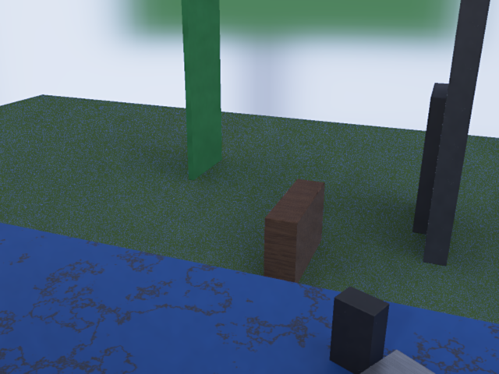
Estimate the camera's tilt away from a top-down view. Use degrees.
68
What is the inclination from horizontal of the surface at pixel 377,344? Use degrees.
90
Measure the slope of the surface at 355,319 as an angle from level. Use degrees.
90
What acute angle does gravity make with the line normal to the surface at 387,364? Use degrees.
0
